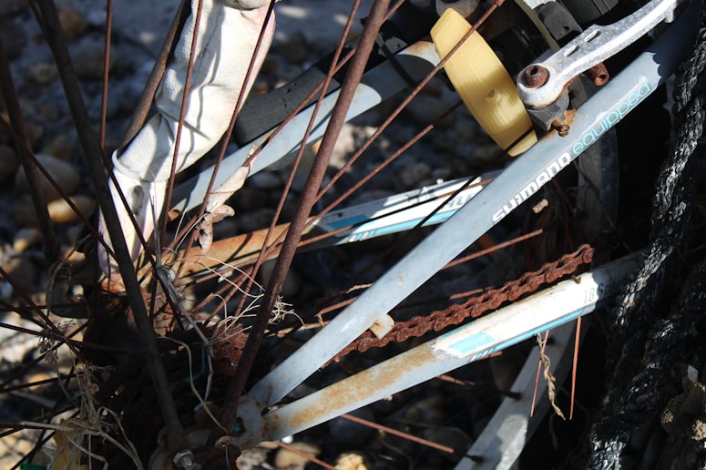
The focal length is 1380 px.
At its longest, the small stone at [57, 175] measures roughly 2 inches.
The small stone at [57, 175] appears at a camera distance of 41 inches.
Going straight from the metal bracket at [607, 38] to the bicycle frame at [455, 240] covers 5 inches.
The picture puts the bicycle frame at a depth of 29 inches.
